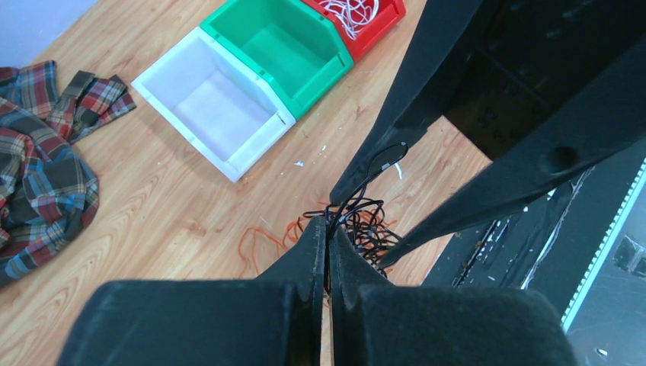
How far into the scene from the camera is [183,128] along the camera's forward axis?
40.4cm

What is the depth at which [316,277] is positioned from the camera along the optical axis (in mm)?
84

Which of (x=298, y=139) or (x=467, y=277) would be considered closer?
(x=467, y=277)

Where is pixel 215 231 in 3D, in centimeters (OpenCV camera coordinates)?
(-15.3, 6.1, 44.7)

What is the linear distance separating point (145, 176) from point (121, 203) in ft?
0.162

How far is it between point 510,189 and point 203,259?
1.344 ft

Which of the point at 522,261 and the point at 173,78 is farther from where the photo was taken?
the point at 173,78

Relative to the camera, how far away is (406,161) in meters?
0.461

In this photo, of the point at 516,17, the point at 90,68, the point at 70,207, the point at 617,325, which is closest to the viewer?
the point at 516,17

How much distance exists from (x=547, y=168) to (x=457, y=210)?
0.105ft

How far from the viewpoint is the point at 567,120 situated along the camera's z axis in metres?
0.095

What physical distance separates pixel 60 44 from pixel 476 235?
28.43 inches

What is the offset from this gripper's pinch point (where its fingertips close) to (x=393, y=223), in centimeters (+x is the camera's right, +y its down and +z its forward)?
(8.7, 3.1, 28.8)

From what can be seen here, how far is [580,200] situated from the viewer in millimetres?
431

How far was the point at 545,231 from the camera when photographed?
423 millimetres

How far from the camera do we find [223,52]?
1.423 ft

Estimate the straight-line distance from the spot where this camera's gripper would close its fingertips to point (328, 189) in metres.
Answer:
0.306

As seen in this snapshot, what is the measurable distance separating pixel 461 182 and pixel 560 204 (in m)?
0.130

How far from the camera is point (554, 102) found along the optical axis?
0.118 m

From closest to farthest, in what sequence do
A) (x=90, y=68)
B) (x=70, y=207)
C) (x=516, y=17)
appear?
(x=516, y=17)
(x=70, y=207)
(x=90, y=68)

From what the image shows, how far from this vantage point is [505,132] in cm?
14.5

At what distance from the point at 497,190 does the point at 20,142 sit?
607 millimetres

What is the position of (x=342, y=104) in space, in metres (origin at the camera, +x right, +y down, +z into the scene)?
(0.020, -0.122, 0.490)

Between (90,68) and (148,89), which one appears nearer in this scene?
(148,89)

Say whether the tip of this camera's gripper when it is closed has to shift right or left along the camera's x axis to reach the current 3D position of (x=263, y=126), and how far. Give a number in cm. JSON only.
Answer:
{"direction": "left", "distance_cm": 8.5}

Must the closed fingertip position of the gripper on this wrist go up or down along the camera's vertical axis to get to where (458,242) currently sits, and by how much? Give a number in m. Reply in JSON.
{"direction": "down", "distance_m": 0.055}

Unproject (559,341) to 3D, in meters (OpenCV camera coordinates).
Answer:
(0.022, 0.015, 0.032)
